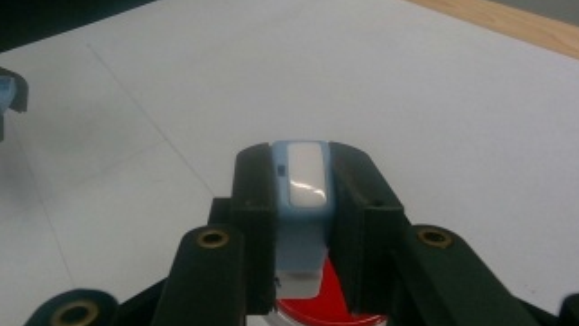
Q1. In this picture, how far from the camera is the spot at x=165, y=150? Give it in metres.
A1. 0.276 m

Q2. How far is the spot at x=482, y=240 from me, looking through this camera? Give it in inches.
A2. 8.4 in

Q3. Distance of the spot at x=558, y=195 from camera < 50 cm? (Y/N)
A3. Y

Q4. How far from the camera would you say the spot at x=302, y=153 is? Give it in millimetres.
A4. 96 mm

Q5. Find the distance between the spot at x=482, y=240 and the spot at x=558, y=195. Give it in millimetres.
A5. 58 mm

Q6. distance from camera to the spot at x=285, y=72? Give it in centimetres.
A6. 33.7 cm

